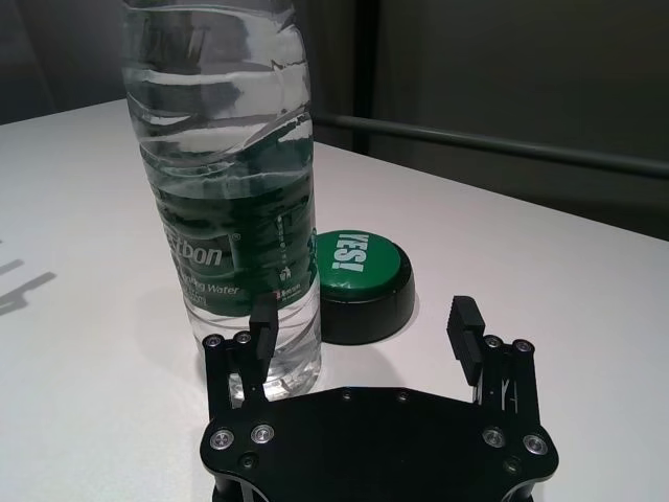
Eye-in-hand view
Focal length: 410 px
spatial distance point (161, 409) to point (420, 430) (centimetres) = 14.9
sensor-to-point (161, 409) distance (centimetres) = 20.1
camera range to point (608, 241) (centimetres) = 34.3
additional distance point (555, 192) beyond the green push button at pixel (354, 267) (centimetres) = 56.0
